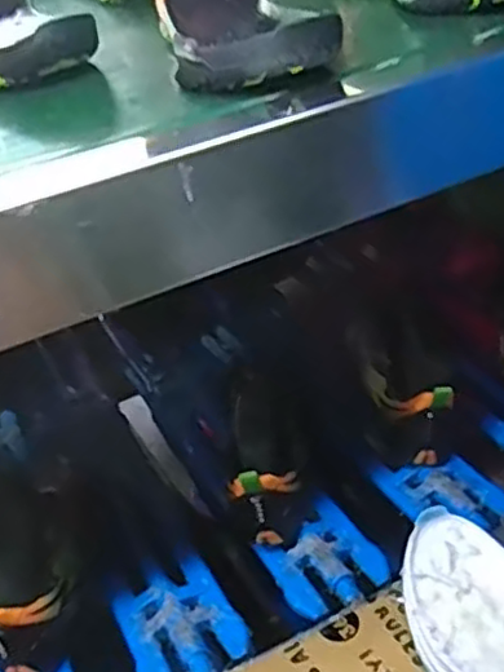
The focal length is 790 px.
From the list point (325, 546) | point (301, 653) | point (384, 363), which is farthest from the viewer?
point (384, 363)

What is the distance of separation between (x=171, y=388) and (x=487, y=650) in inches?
21.22

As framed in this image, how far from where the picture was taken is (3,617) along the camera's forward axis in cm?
61.4

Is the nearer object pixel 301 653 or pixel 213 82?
pixel 213 82

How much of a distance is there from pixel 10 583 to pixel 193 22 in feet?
1.549

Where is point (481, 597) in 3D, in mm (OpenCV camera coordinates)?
(177, 203, 596)

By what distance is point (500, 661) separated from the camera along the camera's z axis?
55.4 centimetres

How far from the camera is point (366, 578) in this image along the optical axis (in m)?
0.712

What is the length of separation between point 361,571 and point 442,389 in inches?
7.29

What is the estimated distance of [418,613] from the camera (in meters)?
0.583

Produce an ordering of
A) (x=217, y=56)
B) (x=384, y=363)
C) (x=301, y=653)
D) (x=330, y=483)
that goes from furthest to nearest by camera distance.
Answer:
(x=330, y=483) → (x=384, y=363) → (x=301, y=653) → (x=217, y=56)

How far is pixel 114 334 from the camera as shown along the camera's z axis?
1073 mm

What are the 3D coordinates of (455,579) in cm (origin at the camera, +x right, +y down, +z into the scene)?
(16.0, 19.2, 60.7)

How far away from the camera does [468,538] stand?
2.067 ft

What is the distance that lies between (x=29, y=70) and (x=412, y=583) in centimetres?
47.5

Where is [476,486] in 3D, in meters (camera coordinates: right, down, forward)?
(0.225, 0.152, 0.780)

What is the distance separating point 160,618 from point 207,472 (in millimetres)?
231

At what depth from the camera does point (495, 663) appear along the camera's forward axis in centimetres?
55.2

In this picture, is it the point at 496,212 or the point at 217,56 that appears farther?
the point at 496,212

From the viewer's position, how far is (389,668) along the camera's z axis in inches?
22.95

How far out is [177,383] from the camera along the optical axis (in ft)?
3.299

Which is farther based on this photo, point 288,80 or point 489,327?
point 489,327

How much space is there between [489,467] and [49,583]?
0.512 meters
